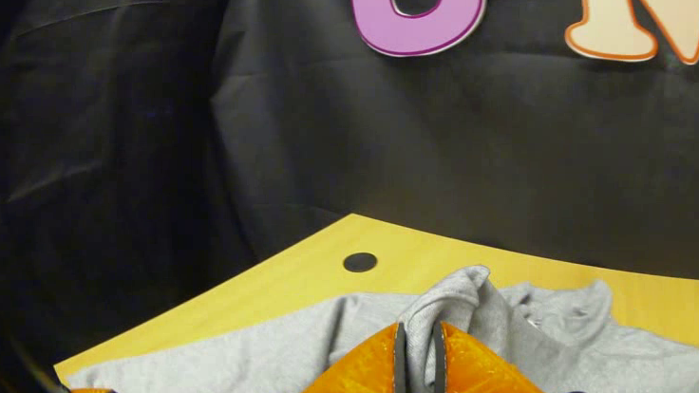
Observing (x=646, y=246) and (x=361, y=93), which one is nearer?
(x=646, y=246)

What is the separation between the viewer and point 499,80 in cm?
34.3

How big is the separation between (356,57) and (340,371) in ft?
1.691

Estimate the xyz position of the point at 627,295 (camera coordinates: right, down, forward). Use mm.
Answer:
(362, 163, 260)

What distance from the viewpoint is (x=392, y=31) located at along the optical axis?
409 mm

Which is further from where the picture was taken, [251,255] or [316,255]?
[251,255]

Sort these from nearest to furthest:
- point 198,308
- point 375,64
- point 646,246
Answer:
1. point 646,246
2. point 198,308
3. point 375,64

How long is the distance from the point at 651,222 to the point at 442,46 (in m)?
0.420

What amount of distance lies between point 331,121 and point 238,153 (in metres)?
0.316

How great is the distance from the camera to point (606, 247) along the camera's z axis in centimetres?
31.8

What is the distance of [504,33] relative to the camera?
0.308 metres

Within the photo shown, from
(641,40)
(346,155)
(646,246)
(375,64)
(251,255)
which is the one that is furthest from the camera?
(251,255)

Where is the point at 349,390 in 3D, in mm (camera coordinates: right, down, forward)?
(-4, 68, 77)

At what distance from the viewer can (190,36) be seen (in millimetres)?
592

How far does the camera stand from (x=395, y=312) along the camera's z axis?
329mm

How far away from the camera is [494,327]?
153 millimetres

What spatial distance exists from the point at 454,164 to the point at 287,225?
1.670 ft

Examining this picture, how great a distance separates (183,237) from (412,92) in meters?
0.715

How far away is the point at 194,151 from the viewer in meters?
0.734

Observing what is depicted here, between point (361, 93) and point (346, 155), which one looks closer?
point (361, 93)

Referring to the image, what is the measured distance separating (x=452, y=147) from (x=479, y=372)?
40.1 centimetres

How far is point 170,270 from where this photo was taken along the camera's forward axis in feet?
2.374

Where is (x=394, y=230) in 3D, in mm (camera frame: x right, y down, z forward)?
(84, 72, 565)
